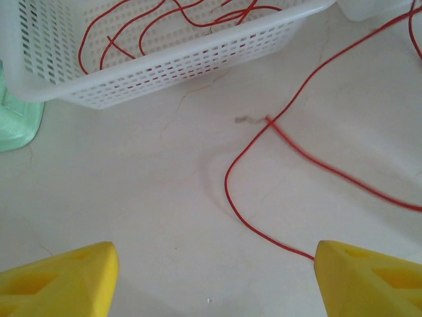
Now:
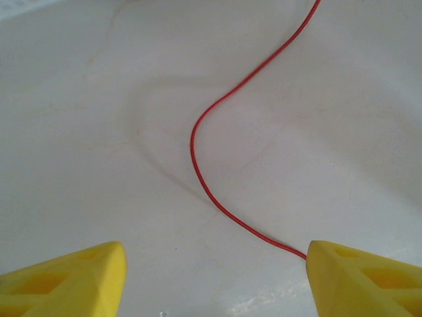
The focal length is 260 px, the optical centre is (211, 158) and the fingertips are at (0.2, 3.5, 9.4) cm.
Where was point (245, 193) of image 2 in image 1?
[264, 214]
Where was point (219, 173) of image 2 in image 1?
[245, 201]
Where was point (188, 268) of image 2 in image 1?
[226, 266]
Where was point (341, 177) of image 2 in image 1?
[335, 203]
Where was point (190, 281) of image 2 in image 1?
[227, 276]
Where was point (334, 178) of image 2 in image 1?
[330, 203]
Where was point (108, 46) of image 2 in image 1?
[177, 118]
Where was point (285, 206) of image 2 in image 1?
[295, 223]
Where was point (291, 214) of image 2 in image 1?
[299, 228]
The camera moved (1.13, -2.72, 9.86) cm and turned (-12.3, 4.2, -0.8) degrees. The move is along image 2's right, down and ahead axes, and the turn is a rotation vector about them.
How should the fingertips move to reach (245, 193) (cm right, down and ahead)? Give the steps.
Same point in image 1: (264, 214)
Lens distortion: small
With the camera's turn undone = (264, 214) rotated by (12.3, -4.2, 0.8) degrees = (243, 158)
Shift in y = 158 - 193 = -35 px
Pixels from centre = 158 - 158 = 0 px
Depth = (focal length × move down - pixels from centre × move ahead) / shift = (260 × (-2.72) - 0 × 9.86) / (-35) = (-707.2 - 0) / (-35) = -707.2 / (-35) = 20.2 cm
Right of the camera = (x - centre x) × depth / focal length = (245 - 211) × 20.2 / 260 = 2.6 cm
Down from the camera = (y - centre y) × depth / focal length = (193 - 158) × 20.2 / 260 = 2.7 cm
Offset = (right, down, depth) - fingertips = (2.6, 2.7, 20.2) - (0.2, 3.5, 9.4) = (2.4, -0.8, 10.8) cm
Between the fingers? no
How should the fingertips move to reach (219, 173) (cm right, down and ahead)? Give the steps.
Same point in image 1: (245, 201)
Lens distortion: small
With the camera's turn undone = (245, 201) rotated by (12.3, -4.2, 0.8) degrees = (225, 145)
Shift in y = 145 - 173 = -28 px
Pixels from centre = 145 - 158 = -13 px
Depth = (focal length × move down - pixels from centre × move ahead) / shift = (260 × (-2.72) - (-13) × 9.86) / (-28) = (-707.2 - (-128.18)) / (-28) = -579.02 / (-28) = 20.7 cm
Right of the camera = (x - centre x) × depth / focal length = (219 - 211) × 20.7 / 260 = 0.6 cm
Down from the camera = (y - centre y) × depth / focal length = (173 - 158) × 20.7 / 260 = 1.2 cm
Offset = (right, down, depth) - fingertips = (0.6, 1.2, 20.7) - (0.2, 3.5, 9.4) = (0.4, -2.3, 11.3) cm
Between the fingers? no
